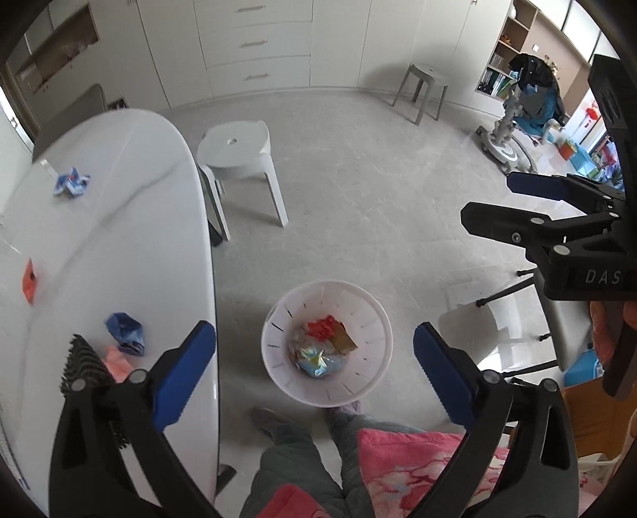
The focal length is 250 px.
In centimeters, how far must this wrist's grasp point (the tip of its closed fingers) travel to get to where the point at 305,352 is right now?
52.7

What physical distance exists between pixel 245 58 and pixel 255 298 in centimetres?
168.4

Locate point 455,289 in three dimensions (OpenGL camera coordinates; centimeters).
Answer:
(68.3, -14.7, -103.9)

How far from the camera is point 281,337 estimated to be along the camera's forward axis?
0.548m

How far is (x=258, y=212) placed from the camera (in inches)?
45.67

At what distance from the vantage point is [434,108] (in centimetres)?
170.1

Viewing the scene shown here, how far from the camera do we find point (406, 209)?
1.206 m

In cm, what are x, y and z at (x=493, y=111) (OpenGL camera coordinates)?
(193.4, 158.5, -173.3)

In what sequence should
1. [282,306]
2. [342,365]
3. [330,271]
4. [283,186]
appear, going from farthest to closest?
[283,186], [330,271], [342,365], [282,306]

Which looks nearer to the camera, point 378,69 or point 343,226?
point 343,226

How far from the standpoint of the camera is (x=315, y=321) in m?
0.641

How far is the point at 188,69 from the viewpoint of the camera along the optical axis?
1.247 metres

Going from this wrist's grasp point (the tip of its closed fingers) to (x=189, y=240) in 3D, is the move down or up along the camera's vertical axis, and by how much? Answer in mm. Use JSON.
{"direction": "up", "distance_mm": 58}

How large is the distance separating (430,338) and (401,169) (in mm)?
1442

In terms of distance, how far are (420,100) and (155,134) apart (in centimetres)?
219.5

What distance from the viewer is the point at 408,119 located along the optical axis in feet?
5.142

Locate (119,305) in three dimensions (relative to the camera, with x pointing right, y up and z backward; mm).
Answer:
(-242, -57, -230)

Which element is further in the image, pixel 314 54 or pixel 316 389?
pixel 314 54

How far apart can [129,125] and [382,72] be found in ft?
6.286

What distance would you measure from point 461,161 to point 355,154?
80.9cm

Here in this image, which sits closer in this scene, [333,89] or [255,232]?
[255,232]

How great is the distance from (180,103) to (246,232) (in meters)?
1.478

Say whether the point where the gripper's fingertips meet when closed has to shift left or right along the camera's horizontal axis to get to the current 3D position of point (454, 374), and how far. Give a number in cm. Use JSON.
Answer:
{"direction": "right", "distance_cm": 5.0}

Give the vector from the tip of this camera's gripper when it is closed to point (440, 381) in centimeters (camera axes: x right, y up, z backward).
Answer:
(5.0, -1.3, 5.2)

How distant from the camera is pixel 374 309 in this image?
1.570 feet

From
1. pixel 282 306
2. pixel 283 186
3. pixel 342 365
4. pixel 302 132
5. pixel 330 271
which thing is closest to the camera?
pixel 282 306

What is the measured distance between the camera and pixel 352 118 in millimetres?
1514
